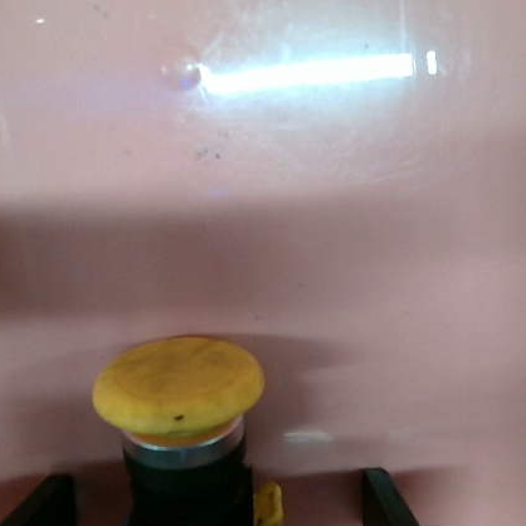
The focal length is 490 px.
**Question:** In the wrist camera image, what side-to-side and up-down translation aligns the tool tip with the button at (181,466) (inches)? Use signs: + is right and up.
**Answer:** [-0.2, +1.2]

